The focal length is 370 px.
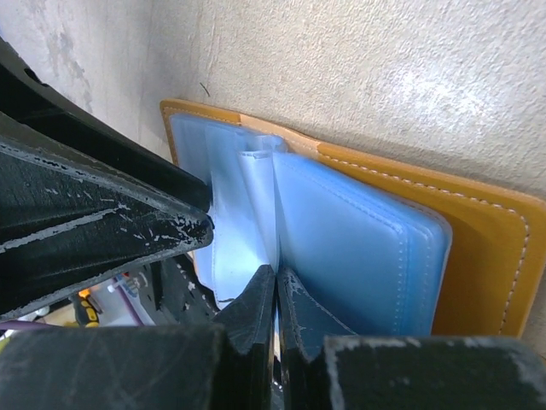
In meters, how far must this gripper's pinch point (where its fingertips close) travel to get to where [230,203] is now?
0.04

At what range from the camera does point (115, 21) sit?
188 millimetres

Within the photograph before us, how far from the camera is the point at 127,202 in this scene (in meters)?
0.13

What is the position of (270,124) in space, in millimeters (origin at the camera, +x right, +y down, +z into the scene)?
(-1, -27, 123)

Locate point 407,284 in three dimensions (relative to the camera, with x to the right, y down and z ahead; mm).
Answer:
(30, 18, 82)

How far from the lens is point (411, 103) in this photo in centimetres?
8.5

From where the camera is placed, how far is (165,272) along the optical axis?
0.28 m

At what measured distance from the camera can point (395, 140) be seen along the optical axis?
9.3 centimetres

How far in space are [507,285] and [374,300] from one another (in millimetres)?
30

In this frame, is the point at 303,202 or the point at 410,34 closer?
the point at 410,34

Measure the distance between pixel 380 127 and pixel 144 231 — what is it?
88mm

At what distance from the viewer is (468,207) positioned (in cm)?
7.9

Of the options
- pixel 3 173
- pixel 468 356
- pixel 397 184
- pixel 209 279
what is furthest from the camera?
pixel 209 279

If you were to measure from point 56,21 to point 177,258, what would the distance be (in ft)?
0.60

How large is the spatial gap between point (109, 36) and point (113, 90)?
0.03 metres

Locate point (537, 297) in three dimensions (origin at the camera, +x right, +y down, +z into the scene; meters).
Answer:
(0.059, 0.021, 0.080)

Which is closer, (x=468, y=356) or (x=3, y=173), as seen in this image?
(x=468, y=356)

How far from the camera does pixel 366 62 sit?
3.56 inches

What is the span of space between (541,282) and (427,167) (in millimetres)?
35

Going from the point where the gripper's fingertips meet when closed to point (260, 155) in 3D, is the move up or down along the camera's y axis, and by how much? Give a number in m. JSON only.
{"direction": "up", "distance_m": 0.044}

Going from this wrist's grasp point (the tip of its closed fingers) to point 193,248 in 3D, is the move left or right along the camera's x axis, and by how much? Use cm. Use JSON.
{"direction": "left", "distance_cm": 3.2}

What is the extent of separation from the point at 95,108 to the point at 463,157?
0.843 feet

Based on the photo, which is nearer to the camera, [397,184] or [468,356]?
[468,356]

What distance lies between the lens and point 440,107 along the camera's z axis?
0.08 meters

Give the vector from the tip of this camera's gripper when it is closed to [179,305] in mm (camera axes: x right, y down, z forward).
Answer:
(-72, 47, 130)

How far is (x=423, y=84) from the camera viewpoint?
0.08 m

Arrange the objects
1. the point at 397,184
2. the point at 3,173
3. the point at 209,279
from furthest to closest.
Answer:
1. the point at 209,279
2. the point at 3,173
3. the point at 397,184
